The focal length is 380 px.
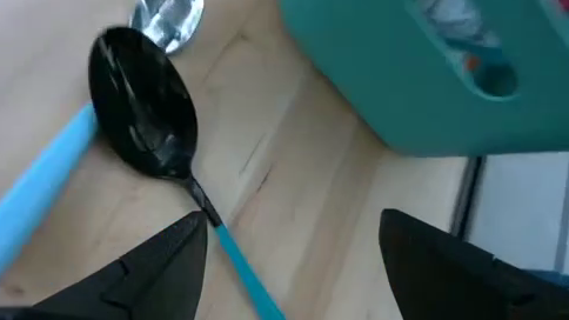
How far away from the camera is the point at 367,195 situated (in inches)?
9.23

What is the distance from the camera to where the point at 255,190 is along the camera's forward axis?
0.642 feet

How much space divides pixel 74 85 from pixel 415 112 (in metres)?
0.16

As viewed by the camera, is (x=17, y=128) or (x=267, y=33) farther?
(x=267, y=33)

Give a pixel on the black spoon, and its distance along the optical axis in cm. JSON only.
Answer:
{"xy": [146, 102], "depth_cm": 15.4}

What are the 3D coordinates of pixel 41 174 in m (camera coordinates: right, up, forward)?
(-0.090, -0.005, 0.135)

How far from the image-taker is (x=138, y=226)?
0.16 metres

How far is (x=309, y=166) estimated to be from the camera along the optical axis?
0.22 meters

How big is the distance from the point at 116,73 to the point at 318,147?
0.12 m

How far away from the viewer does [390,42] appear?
174 millimetres

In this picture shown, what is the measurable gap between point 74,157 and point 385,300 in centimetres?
18.3

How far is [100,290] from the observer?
61 millimetres

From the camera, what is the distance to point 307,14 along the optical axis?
202mm

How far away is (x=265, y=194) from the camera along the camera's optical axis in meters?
0.20

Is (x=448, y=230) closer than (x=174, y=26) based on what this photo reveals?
No

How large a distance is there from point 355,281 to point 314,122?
0.306 feet

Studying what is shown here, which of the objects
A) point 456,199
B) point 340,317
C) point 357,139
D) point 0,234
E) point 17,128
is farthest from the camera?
point 456,199

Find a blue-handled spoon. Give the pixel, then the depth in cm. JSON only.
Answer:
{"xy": [175, 8], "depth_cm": 17.5}

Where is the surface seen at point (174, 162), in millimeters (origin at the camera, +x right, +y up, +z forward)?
(-48, -1, 164)
